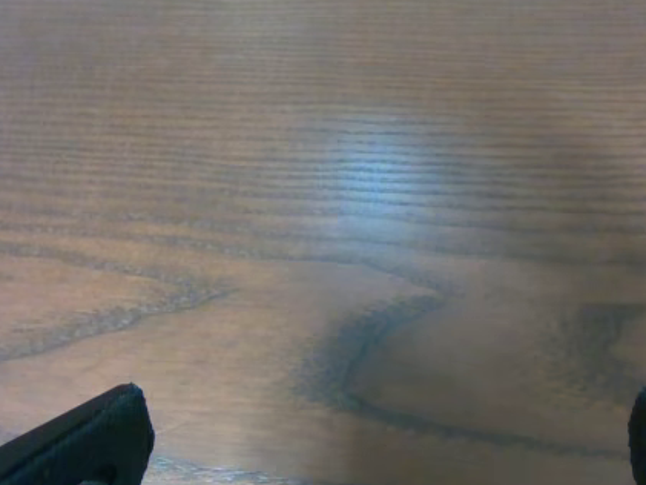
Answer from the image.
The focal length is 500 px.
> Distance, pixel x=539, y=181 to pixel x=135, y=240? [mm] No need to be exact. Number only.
168
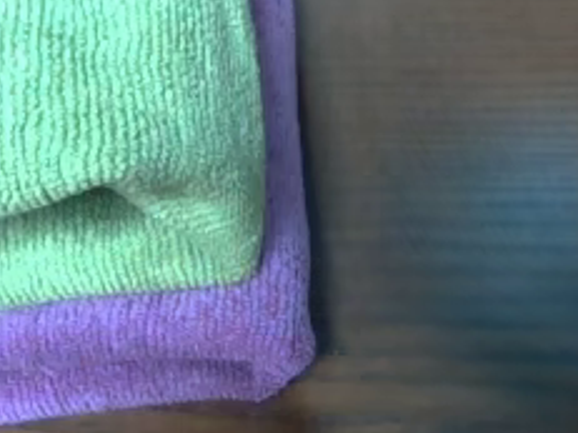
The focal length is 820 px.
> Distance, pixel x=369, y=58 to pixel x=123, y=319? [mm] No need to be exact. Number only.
113
